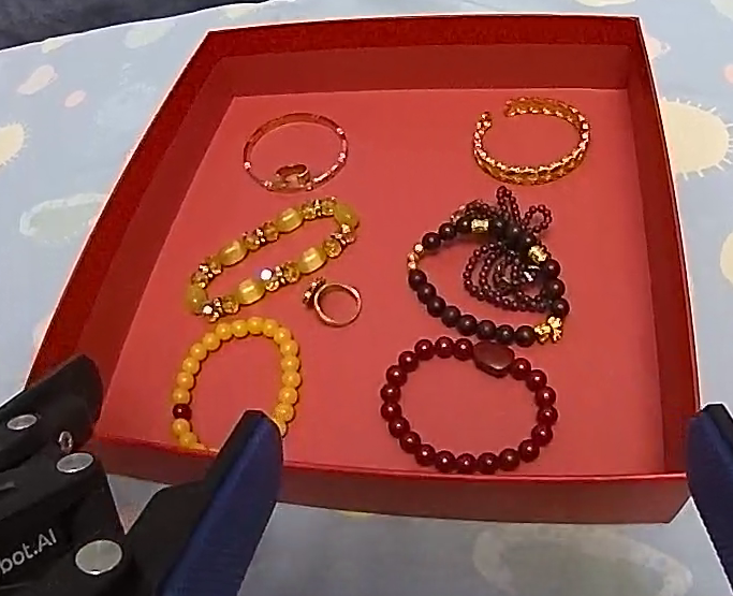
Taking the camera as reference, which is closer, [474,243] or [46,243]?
[474,243]

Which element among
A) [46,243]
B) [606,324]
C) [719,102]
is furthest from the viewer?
[46,243]

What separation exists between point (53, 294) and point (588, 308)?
26.8cm

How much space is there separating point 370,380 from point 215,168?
0.163m

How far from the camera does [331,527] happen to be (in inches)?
9.12

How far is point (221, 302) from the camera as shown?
0.295m

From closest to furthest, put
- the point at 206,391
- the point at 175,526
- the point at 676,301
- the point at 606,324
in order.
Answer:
the point at 175,526, the point at 676,301, the point at 606,324, the point at 206,391

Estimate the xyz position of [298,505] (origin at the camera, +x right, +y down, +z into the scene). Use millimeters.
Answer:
(-27, 76, 239)

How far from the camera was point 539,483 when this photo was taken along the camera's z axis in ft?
0.591

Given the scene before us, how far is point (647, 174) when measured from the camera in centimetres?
27.2

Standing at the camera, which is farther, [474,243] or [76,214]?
[76,214]

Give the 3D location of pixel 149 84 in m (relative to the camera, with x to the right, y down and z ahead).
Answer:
(-0.154, -0.143, 0.428)

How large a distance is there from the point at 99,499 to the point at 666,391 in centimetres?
19.1

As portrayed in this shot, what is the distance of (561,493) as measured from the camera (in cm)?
18.6

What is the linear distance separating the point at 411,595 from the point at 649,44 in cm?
33.2

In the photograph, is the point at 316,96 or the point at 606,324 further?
the point at 316,96

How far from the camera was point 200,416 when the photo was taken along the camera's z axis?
0.880ft

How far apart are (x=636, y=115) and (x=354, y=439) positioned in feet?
0.684

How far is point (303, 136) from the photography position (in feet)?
1.172

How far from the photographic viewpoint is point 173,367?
285 millimetres

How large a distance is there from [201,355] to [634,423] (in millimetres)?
179

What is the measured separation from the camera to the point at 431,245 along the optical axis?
0.943 feet

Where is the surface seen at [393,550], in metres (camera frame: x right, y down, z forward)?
(0.007, 0.089, 0.223)
